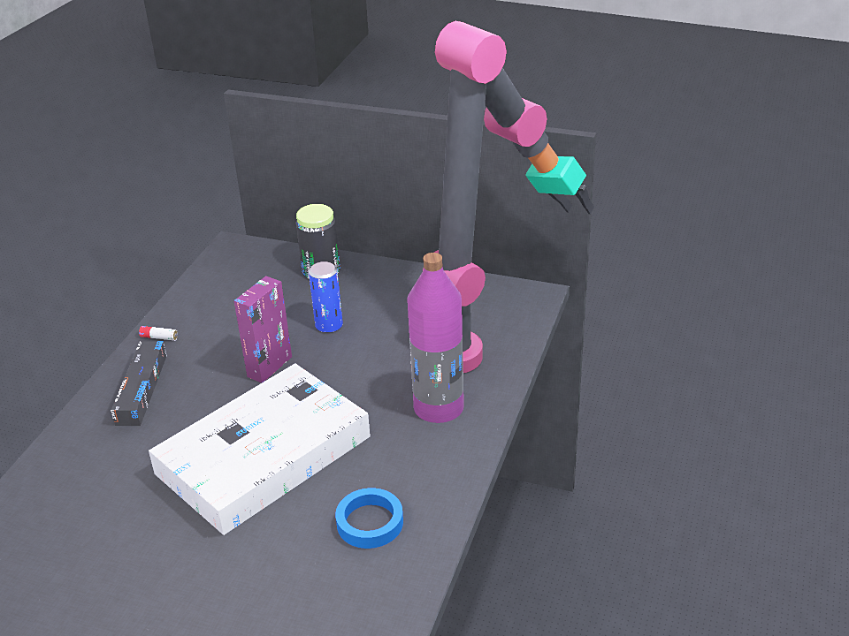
**Let me know the depth of the spot at x=514, y=104. Measure in meters. Reply in plain English.**
1.84 m from the camera.

**At what distance from the camera does the box at x=263, y=329 appear? Measure in meters. Reply in plain English.**
Roughly 1.93 m from the viewpoint.

**Distance of the battery at x=158, y=333 from the lens? Measure in meters. Reply in plain English.**
Approximately 2.09 m.

**Is the spot at x=250, y=412 nearer to the camera than the jar at x=317, y=237, or the other way round? Reply in plain English.**
The spot at x=250, y=412 is nearer the lens.

**If you measured from the camera, would the spot at x=307, y=306 or the spot at x=431, y=435 be closer? Reply in plain English.**
I'd say the spot at x=431, y=435.

**How far off is the battery at x=158, y=333 from the jar at x=317, y=237? Measure in meters. Reply in plain English.**
Best guess: 0.36 m.

**For this image, determine the depth of the spot at x=325, y=299. Measure in meters. Reply in plain English.**
2.04 m or so.

